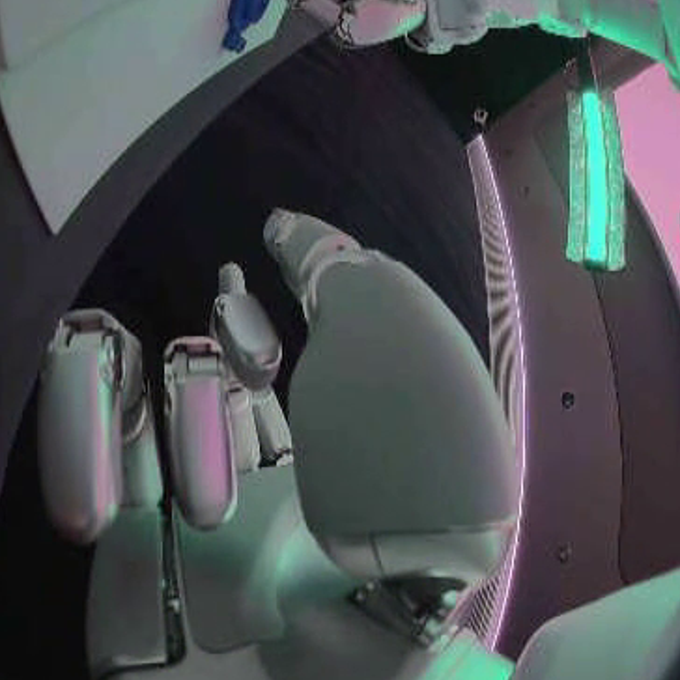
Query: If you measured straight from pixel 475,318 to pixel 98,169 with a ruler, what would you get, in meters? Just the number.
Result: 1.965
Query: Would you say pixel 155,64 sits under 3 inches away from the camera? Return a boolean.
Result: false
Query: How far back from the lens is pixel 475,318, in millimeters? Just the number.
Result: 1697
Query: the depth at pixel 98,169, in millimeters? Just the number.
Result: 114
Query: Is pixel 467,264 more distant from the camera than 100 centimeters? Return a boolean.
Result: true
